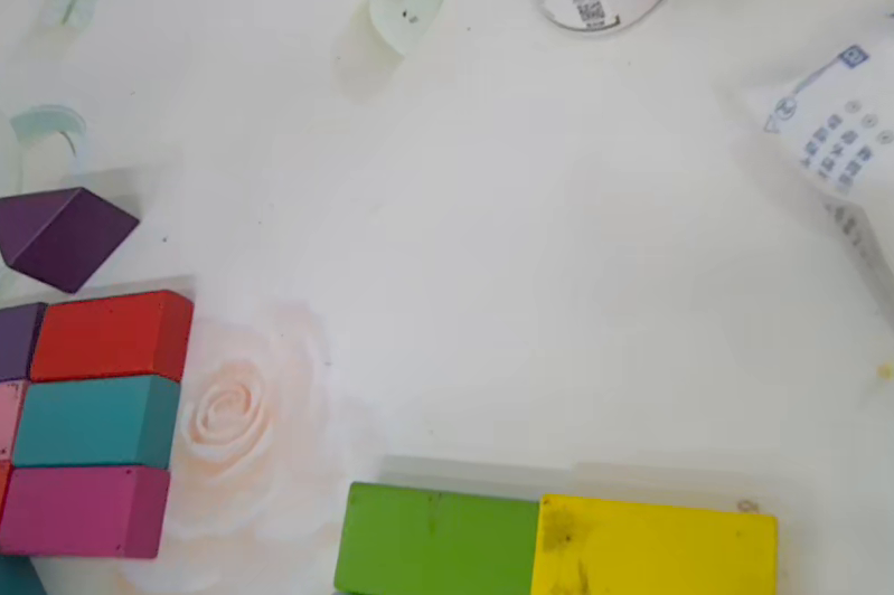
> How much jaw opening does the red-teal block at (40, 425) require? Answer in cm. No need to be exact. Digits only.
3
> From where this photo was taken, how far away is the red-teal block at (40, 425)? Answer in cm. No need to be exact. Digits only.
28
